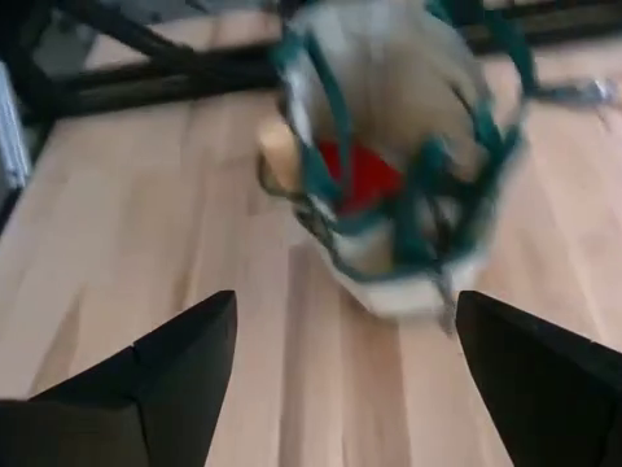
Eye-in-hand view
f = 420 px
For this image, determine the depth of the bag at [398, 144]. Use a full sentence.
The estimated depth of the bag at [398, 144] from the camera is 356 mm.
